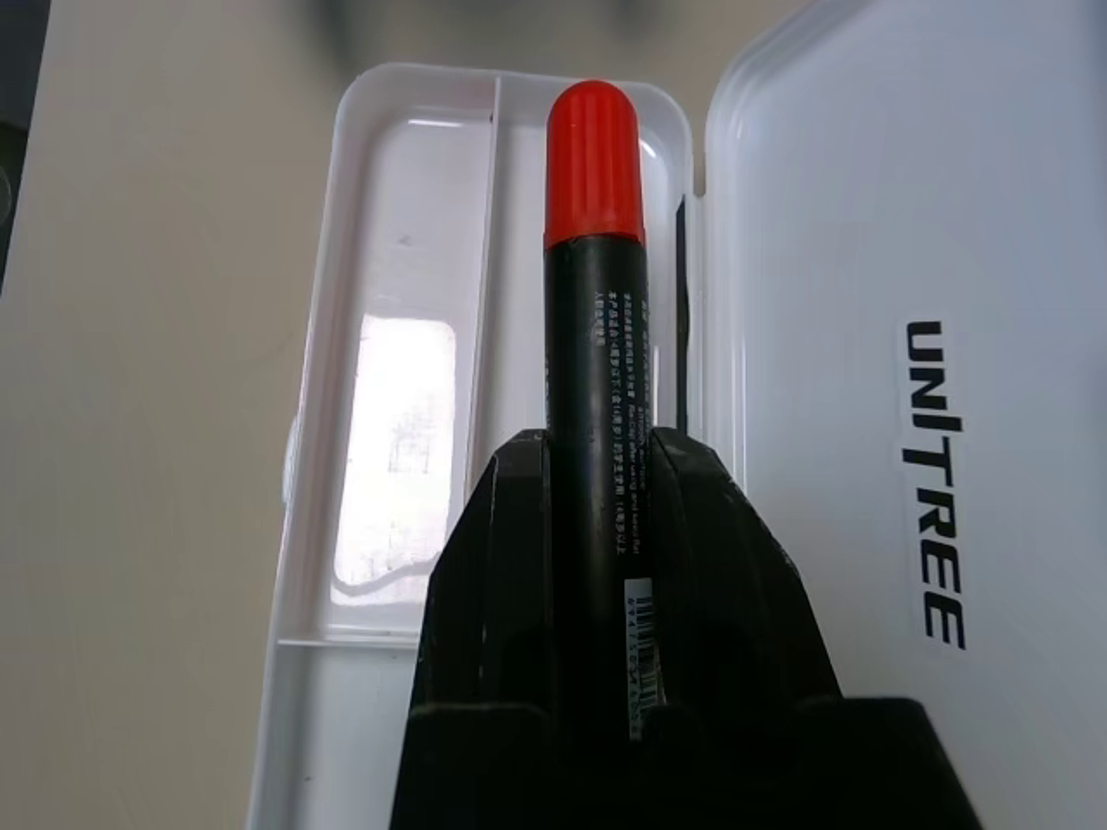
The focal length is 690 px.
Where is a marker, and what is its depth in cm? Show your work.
Pixel: (597, 310)
Edges: (589, 81), (609, 745)
Apparent span = sqrt((609 - 589)**2 + (745 - 81)**2) = 664 px
Physical span ~ 10.8 cm
Depth = focal length * physical span / apparent span = 690 * 10.8 / 664 = 11.2 cm
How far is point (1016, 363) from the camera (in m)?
0.10
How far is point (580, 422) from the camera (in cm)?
11.1
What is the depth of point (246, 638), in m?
0.15
